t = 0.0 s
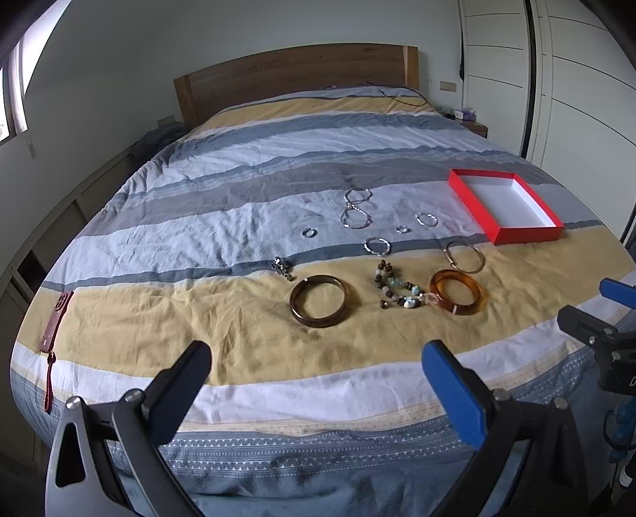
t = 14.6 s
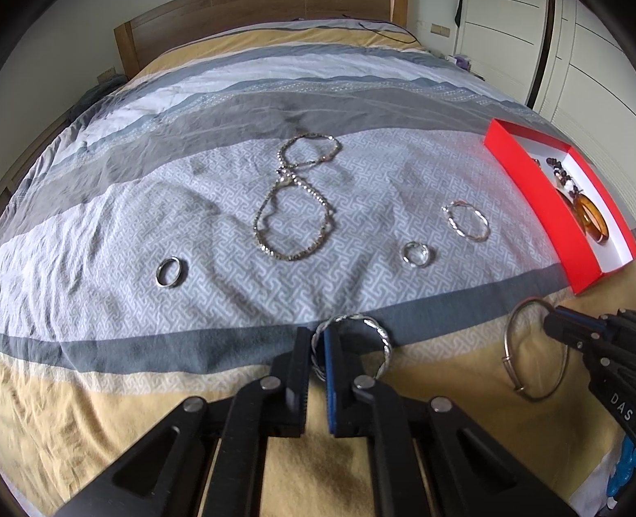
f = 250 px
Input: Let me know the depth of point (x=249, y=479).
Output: Point (x=249, y=479) has a depth from the camera of 3.8 cm.
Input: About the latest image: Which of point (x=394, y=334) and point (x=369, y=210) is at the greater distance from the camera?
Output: Checking point (x=394, y=334) against point (x=369, y=210), the farther from the camera turns out to be point (x=369, y=210).
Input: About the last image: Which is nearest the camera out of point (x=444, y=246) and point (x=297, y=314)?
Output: Looking at point (x=444, y=246) and point (x=297, y=314), what sits nearer the lens is point (x=297, y=314).
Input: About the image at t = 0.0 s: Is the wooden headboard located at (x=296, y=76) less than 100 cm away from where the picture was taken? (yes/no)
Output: no
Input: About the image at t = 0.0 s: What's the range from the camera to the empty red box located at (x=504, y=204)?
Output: Measured from the camera, the empty red box located at (x=504, y=204) is 43.2 cm away.
